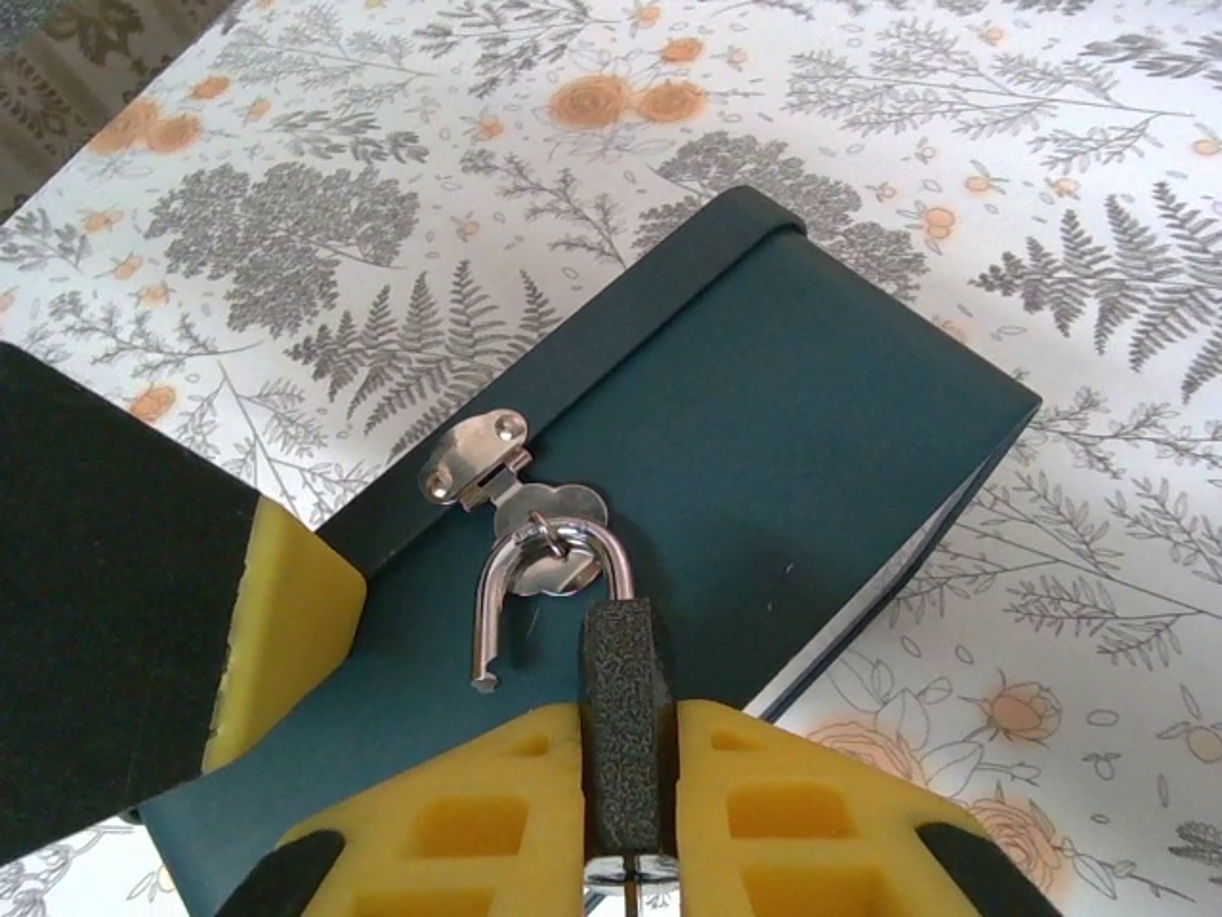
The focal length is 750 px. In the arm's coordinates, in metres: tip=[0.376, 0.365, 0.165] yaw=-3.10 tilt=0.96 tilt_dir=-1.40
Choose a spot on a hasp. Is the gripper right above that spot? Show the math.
Hasp: at (478, 459)
Spot straight below the gripper: (626, 742)
Gap right in the image ~ -0.029 m
Gap up in the image ~ 0.052 m
Image right, in the arm's axes = (cos(yaw), sin(yaw)) = (cos(-3.10), sin(-3.10)) = (-0.999, -0.042)
Image up, in the arm's axes = (-sin(yaw), cos(yaw)) = (0.042, -0.999)
Move = gap right * image right + gap up * image up = -0.029 * (-0.999, -0.042) + 0.052 * (0.042, -0.999) = (0.031, -0.051) m
Goal = tip + move = (0.376, 0.365) + (0.031, -0.051) = (0.407, 0.314) m
Length of the move = sqrt(0.031**2 + (-0.051)**2) = 0.060 m
Lined up (within 0.02 m)? 0.060 >= 0.02, so no
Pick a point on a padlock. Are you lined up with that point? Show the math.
Padlock: at (627, 698)
Spot straight below the gripper: (626, 742)
Gap right in the image ~ 0.003 m
Gap up in the image ~ 0.003 m
Image right, in the arm's axes = (cos(yaw), sin(yaw)) = (cos(-3.10), sin(-3.10)) = (-0.999, -0.042)
Image up, in the arm's axes = (-sin(yaw), cos(yaw)) = (0.042, -0.999)
Move = gap right * image right + gap up * image up = 0.003 * (-0.999, -0.042) + 0.003 * (0.042, -0.999) = (-0.003, -0.003) m
Goal = tip + move = (0.376, 0.365) + (-0.003, -0.003) = (0.373, 0.362) m
Length of the move = sqrt((-0.003)**2 + (-0.003)**2) = 0.004 m
Lined up (within 0.02 m)? 0.004 < 0.02, so yes
